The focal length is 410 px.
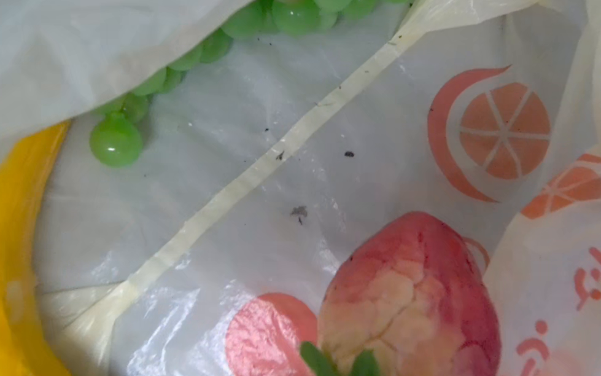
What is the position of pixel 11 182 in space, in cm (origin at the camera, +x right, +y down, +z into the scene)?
(-10.4, -0.1, 16.2)

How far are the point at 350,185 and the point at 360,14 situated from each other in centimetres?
7.2

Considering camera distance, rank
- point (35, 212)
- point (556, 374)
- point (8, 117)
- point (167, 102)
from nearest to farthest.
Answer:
point (8, 117)
point (556, 374)
point (35, 212)
point (167, 102)

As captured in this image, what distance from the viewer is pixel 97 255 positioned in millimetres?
184

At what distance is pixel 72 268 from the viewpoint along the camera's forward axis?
18.3 centimetres

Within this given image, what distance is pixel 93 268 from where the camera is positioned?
18.3 cm

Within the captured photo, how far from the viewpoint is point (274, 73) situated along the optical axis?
0.20 meters

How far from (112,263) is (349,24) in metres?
0.15

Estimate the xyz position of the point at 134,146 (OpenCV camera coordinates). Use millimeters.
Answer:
(-65, -15, 176)

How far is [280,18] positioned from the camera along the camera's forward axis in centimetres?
17.5

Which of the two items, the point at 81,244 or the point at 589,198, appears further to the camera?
the point at 81,244

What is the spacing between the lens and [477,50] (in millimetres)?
205

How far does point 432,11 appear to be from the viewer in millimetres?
201

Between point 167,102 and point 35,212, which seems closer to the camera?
point 35,212

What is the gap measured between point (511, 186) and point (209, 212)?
0.15 meters

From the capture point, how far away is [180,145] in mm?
192

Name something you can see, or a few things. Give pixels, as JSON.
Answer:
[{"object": "red-and-yellow strawberry-like fruit", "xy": [416, 308]}]

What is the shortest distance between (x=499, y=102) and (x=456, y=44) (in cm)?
3.5
